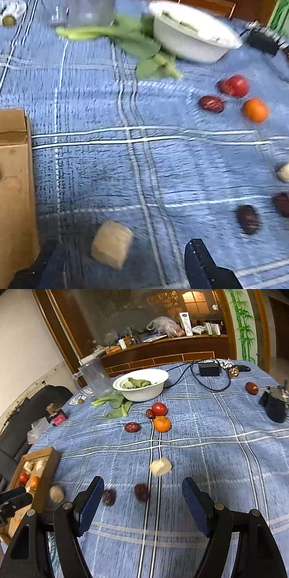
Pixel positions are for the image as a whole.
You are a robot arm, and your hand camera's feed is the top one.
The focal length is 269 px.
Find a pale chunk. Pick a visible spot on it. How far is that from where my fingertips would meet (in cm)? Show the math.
Where the fingertips would meet: at (124, 244), depth ≈ 13.1 cm
Pale chunk: at (112, 244), depth ≈ 17.0 cm
Forward = object depth − fingertip depth = 17.0 − 13.1 = 3.9 cm
Right of the fingertips ≈ -0.8 cm
Down from the fingertips ≈ 1.0 cm
Total distance = √(forward² + right² + down²) = √(3.9² + (-0.8)² + 1.0²) = 4.1 cm
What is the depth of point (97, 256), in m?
0.175
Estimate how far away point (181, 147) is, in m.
0.260
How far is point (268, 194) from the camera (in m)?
0.245
